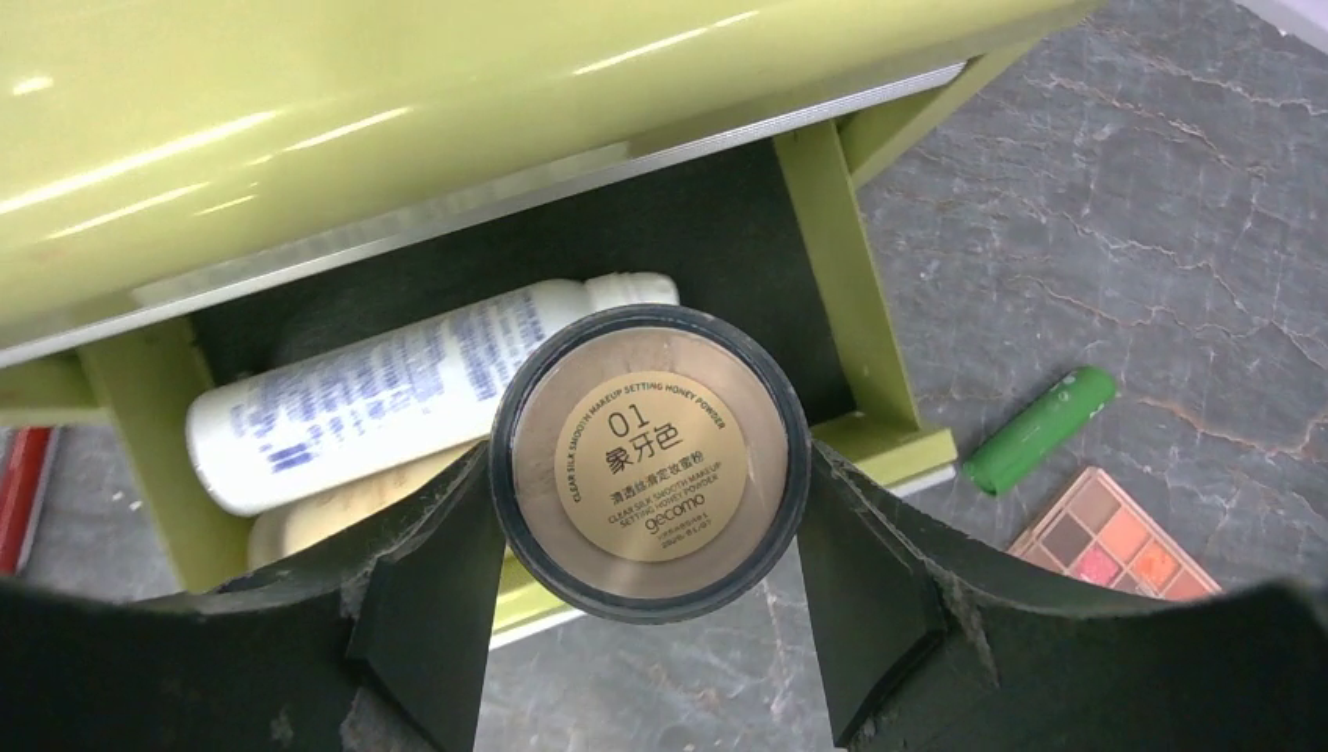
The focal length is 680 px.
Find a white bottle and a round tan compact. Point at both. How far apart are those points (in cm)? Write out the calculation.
White bottle: at (392, 408), depth ~ 20.9 cm
Round tan compact: at (649, 459), depth ~ 12.6 cm
Difference across the image ~ 8.1 cm
Depth difference = 20.9 - 12.6 = 8.3 cm
Total distance = sqrt(difference across the image**2 + depth difference**2) = sqrt(8.1**2 + 8.3**2) = 11.6 cm
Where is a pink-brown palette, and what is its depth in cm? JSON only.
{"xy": [1115, 541], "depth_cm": 28.5}
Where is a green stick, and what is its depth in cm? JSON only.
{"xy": [1040, 430], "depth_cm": 27.4}
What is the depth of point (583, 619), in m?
0.271
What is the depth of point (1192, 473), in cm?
29.6
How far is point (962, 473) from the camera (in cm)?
28.7
